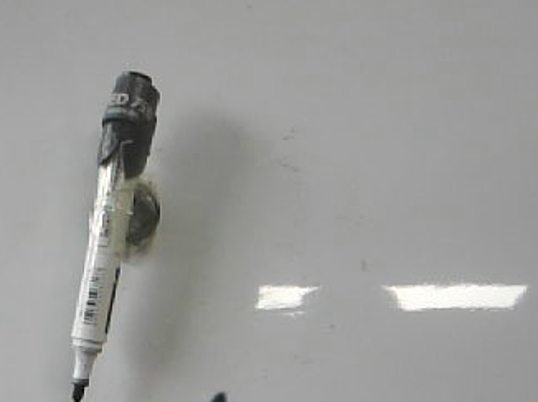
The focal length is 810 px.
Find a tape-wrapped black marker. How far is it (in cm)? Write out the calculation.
Position in the image: (129, 119)
Edges: (103, 117), (154, 130)
Size in pixels = √((154 − 103)² + (130 − 117)²) = 53 px
Physical size ≈ 2.1 cm
Distance from the camera = focal length × physical size ÷ size in pixels = 810 × 2.1 ÷ 53 = 32.1 cm
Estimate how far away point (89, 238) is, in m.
0.33
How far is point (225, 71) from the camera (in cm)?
35.8
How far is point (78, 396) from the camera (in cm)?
34.2
